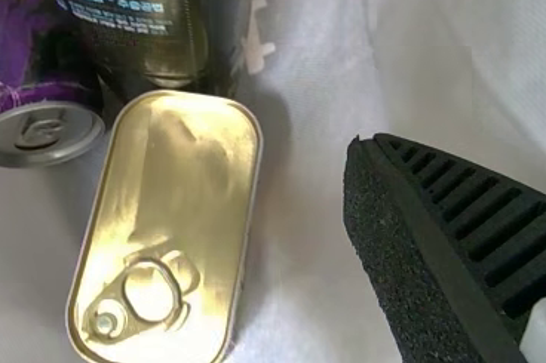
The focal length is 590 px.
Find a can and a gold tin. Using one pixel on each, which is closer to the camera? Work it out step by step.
Can: pixel (27, 71), depth ~ 21.8 cm
Gold tin: pixel (159, 276), depth ~ 19.3 cm
Comparison: 19.3 < 21.8
Closer to the camera: gold tin
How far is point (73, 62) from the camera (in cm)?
22.4
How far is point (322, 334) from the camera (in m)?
0.228
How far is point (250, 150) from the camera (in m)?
0.207
